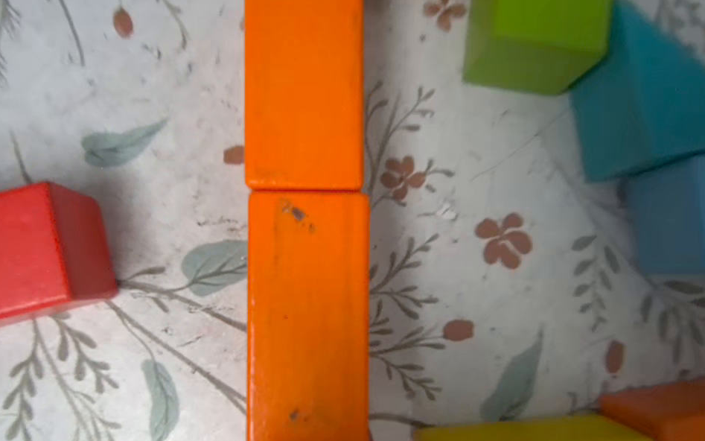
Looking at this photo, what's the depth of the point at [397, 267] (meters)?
Around 0.151 m.
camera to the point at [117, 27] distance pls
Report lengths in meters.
The point at [117, 27] sits about 0.154 m away.
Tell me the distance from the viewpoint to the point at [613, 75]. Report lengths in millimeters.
It's roughly 140 mm from the lens.
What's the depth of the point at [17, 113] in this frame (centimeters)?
Its depth is about 14.9 cm.
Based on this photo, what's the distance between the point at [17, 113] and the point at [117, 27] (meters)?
Around 0.037 m.
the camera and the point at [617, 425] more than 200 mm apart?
no
